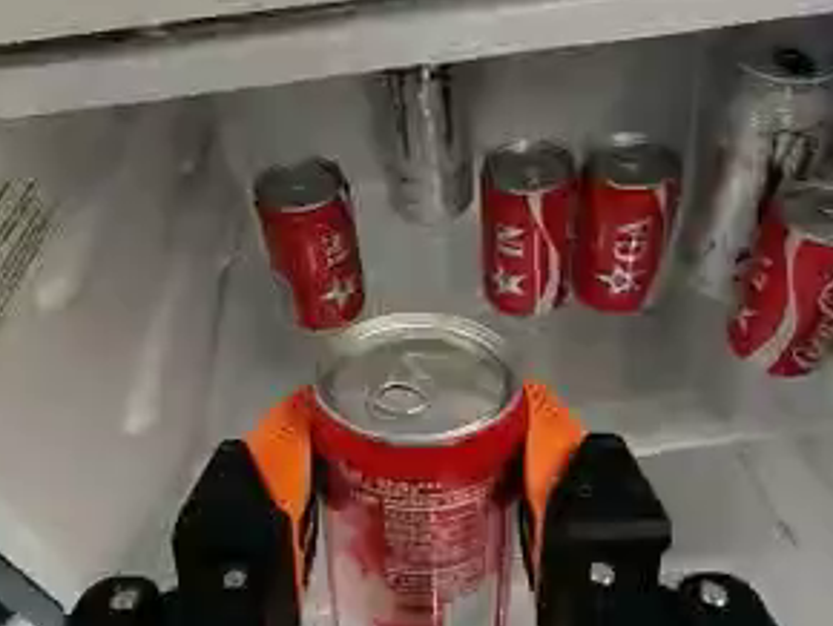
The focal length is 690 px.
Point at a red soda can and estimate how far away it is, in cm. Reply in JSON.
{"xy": [529, 176], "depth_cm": 39.3}
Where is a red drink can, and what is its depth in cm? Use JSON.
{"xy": [822, 242], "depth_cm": 33.0}
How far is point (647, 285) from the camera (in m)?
0.429
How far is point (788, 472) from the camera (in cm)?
46.8
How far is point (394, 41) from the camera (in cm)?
21.6
